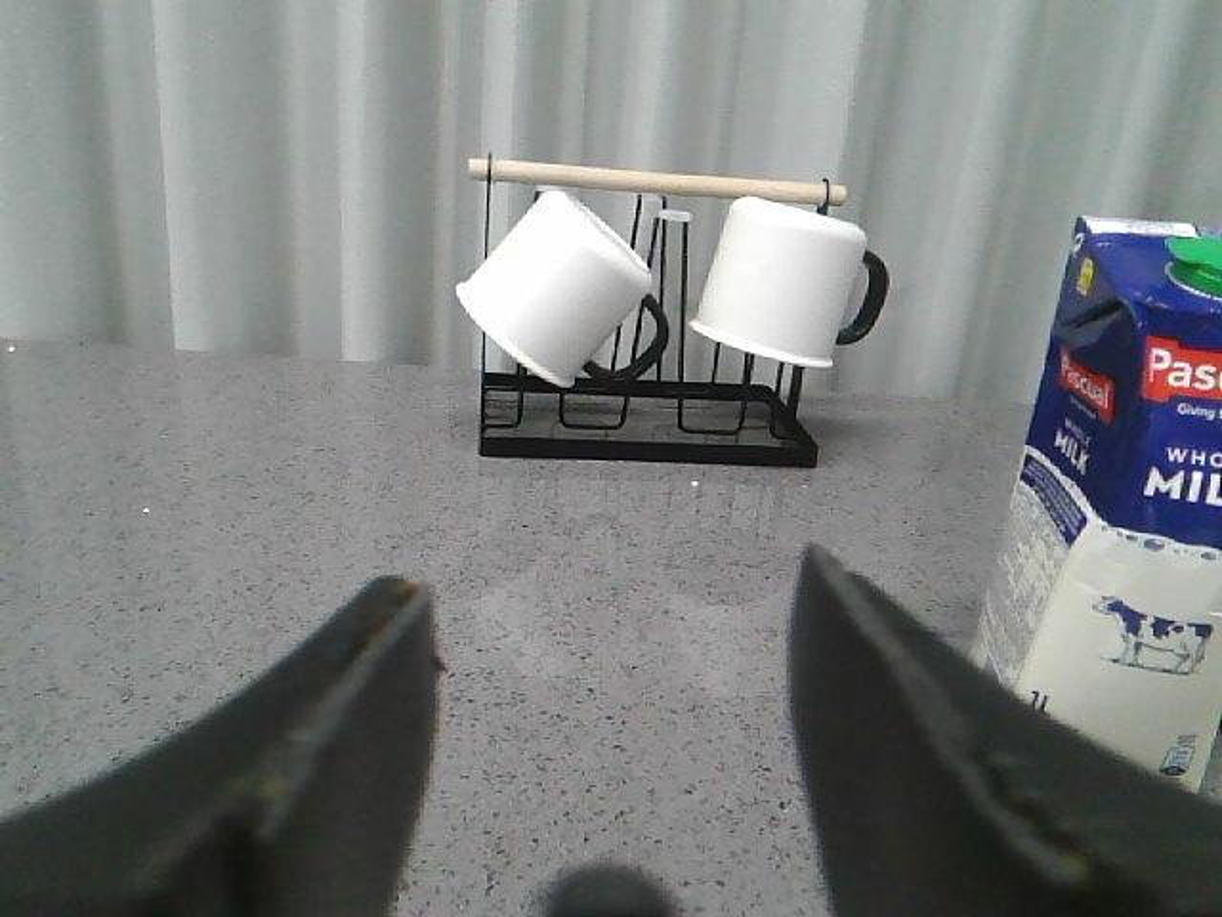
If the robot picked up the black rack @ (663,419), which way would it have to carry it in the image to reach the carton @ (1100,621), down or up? down
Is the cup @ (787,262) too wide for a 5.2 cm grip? Yes.
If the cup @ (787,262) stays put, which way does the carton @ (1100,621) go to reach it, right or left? left
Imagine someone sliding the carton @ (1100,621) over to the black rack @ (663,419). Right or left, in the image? left
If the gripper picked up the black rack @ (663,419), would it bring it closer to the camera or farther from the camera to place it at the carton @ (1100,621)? closer
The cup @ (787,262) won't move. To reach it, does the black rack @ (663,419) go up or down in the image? up
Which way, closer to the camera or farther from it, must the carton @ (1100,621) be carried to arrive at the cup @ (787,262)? farther
